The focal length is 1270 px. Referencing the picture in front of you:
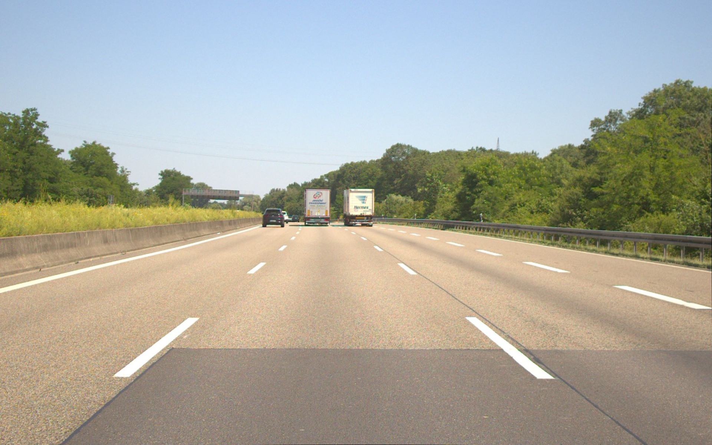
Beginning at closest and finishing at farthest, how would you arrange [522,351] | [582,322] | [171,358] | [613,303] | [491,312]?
[171,358]
[522,351]
[582,322]
[491,312]
[613,303]

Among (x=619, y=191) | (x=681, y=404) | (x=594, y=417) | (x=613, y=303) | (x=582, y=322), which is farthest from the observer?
(x=619, y=191)

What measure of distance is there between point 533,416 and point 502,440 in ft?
3.51

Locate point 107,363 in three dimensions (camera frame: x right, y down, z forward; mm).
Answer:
(-2390, 1403, 12327)

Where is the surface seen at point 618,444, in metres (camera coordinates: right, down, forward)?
(1.72, 1.46, 8.24)

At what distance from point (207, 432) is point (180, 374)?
2.82 m

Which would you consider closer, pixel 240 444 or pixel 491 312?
pixel 240 444

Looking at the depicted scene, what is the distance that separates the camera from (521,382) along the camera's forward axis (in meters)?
11.3

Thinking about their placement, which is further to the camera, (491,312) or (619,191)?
(619,191)

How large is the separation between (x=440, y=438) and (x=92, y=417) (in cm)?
254

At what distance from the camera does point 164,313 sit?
58.5 ft

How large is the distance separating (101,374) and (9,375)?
81 centimetres

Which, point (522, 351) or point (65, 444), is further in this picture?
point (522, 351)

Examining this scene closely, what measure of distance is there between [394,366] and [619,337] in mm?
4086

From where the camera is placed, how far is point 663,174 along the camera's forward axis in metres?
54.3

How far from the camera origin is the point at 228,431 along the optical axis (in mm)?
8546

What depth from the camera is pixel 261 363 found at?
12.3 m

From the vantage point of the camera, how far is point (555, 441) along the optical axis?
27.4 ft

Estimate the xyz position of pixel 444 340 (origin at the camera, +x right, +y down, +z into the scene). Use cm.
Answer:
(104, 140, 1458)

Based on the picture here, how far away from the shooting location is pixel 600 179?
213ft

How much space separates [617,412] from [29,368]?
5504 millimetres

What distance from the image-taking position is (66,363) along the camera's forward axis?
1222 cm

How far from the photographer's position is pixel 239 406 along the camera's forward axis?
31.6ft
